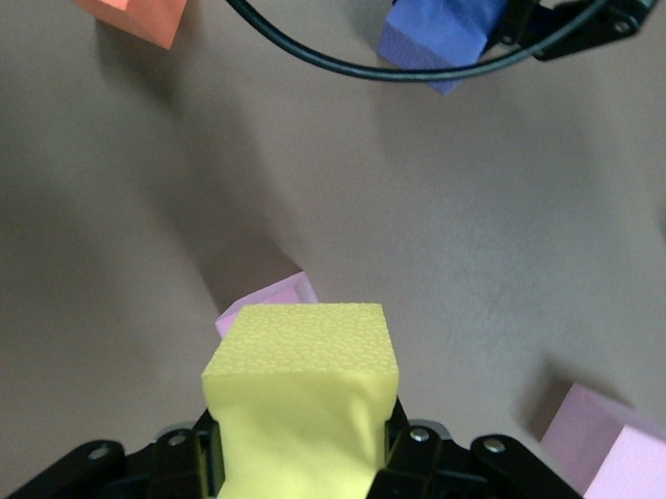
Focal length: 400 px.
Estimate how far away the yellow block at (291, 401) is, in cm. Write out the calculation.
Actual size ≈ 5.9 cm
Opposite edges: (207, 401), (394, 401)
Size in the image = 394 - 207 = 187 px
Depth = focal length × actual size / size in the image = 400 × 5.9 / 187 = 12.6 cm
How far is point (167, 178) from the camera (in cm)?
30.8
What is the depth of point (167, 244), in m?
0.31
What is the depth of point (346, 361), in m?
0.13
